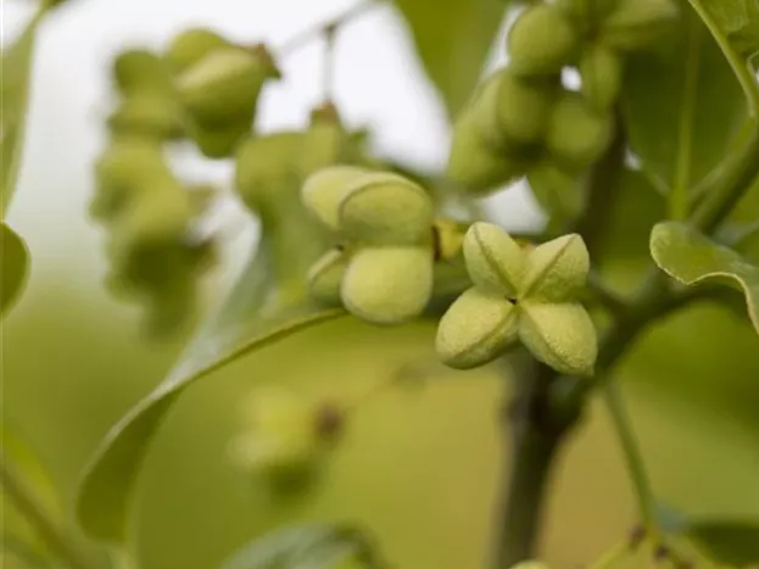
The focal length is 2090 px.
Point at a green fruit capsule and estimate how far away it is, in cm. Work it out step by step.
Position in the image: (369, 206)
Opposite edges: (302, 187), (430, 223)
Size in pixels = √((430 - 302)² + (223 - 187)²) = 133 px
Physical size ≈ 1.1 cm
Distance = focal length × physical size / size in pixels = 2090 × 1.1 / 133 = 17.3 cm
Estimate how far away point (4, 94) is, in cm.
18.7
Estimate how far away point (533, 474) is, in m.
0.207
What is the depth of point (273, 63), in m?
0.200
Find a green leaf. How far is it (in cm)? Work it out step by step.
Position in the image: (208, 351)
Opposite edges: (79, 522), (318, 229)
Size in pixels = √((318 - 79)² + (522 - 229)²) = 378 px
Physical size ≈ 3.6 cm
Distance = focal length × physical size / size in pixels = 2090 × 3.6 / 378 = 19.9 cm
